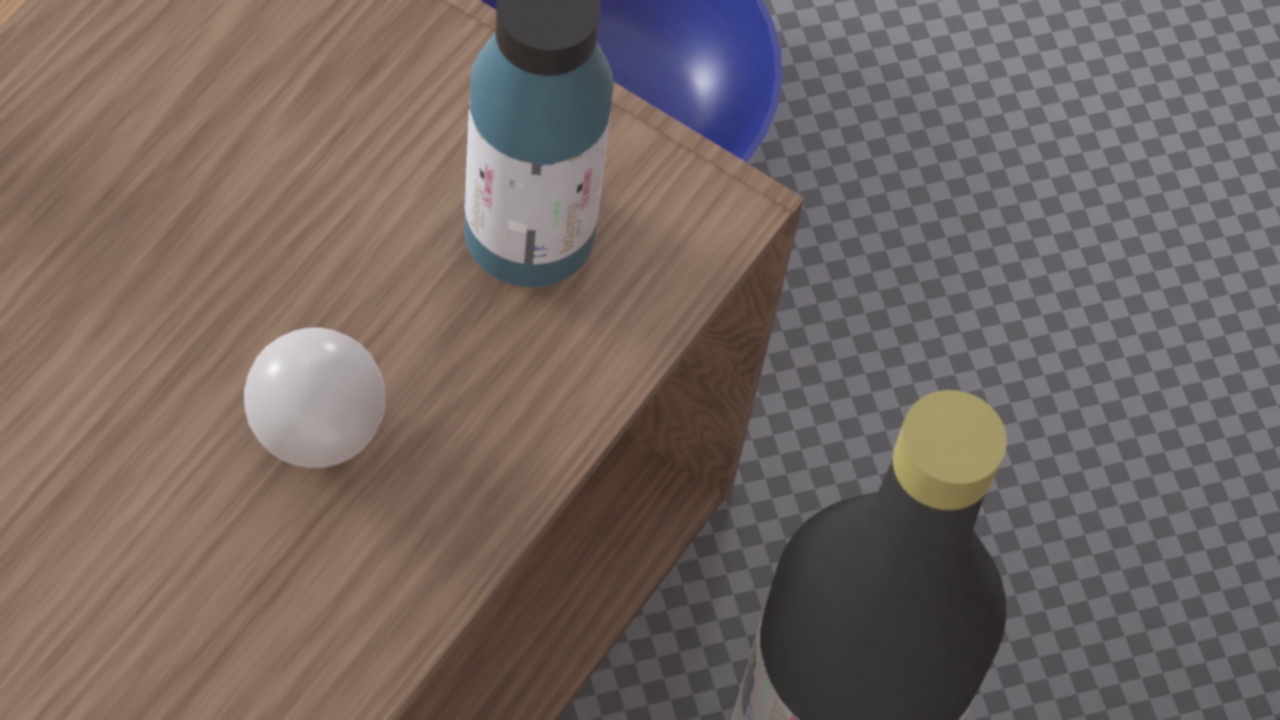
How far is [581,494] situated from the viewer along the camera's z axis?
3.545 feet

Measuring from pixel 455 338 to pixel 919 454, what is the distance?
17.3 centimetres

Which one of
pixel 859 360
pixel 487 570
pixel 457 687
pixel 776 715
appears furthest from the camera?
pixel 859 360

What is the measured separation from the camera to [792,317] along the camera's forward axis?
1.14 meters

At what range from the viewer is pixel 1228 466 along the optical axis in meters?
1.12

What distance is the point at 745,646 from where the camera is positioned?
106.2 centimetres

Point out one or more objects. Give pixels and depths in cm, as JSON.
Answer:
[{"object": "bottle", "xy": [889, 586], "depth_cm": 82.3}]

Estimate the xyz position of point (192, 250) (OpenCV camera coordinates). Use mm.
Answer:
(-145, -35, 874)

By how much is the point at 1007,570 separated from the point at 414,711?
0.24 m

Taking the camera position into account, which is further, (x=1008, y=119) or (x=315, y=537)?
(x=1008, y=119)

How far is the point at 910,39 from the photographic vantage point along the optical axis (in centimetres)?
121.0

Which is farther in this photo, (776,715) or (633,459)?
(633,459)

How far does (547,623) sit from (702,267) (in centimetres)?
22.0

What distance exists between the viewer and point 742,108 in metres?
1.15

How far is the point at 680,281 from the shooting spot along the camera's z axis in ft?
2.90

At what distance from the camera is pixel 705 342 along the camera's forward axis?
1.00m

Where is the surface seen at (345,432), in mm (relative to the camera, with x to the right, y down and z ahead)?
(-88, 22, 812)

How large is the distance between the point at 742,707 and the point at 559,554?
0.480ft
